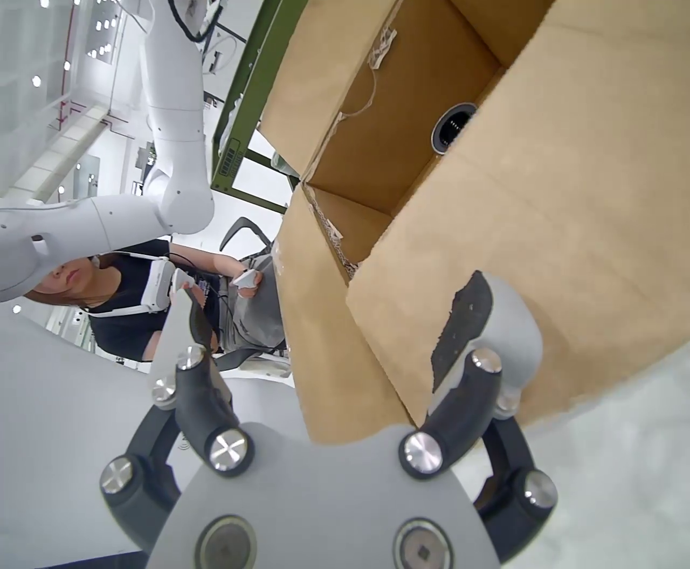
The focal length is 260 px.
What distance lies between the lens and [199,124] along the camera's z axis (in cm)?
38.7

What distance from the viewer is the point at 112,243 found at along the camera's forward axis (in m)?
0.396

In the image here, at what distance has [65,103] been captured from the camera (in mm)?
4308

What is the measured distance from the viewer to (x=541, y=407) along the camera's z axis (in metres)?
0.096

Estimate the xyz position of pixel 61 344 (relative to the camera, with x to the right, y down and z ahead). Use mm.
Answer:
(-316, 84, 277)

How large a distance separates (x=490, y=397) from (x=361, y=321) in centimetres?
11.8

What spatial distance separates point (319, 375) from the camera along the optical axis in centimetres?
22.3

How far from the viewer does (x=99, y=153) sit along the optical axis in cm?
456.4

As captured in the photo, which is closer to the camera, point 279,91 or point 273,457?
point 273,457

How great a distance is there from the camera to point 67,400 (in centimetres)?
24.2

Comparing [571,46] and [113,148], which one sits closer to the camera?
[571,46]

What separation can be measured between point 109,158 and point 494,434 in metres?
6.693

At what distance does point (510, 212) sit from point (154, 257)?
0.921 metres

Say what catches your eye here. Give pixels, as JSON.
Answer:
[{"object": "cylinder", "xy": [455, 125]}]

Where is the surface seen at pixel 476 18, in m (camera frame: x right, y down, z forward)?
(0.134, -0.237, 0.217)

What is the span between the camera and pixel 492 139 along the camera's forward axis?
0.117 metres

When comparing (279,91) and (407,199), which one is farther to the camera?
(407,199)

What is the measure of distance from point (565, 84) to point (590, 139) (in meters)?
0.028
